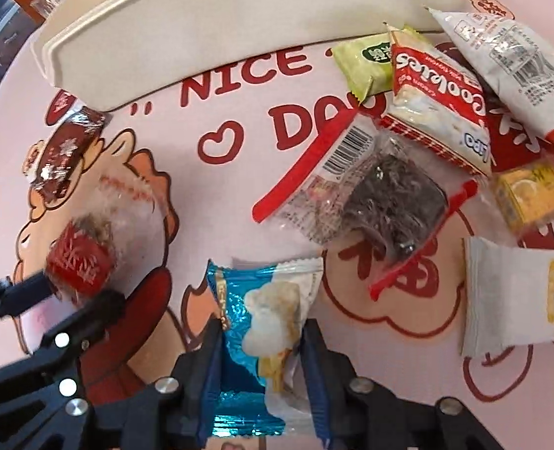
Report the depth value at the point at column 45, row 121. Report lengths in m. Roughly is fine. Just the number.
0.24
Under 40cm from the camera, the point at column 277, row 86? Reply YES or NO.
YES
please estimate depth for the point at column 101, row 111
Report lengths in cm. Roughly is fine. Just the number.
20
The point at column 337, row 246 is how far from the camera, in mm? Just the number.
140
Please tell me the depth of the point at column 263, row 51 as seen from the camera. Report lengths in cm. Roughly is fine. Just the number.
18
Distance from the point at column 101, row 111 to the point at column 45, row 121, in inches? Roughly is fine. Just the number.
4
